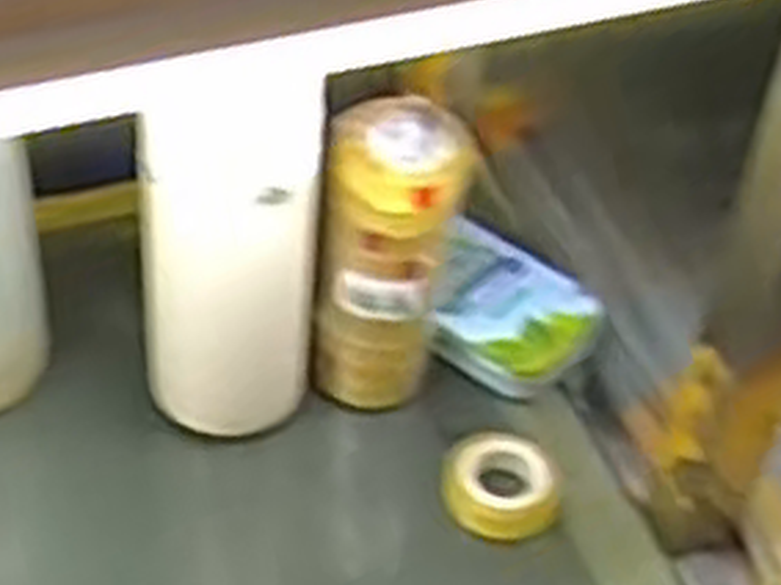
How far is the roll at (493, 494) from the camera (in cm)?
65.1
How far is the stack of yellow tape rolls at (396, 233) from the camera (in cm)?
64.8
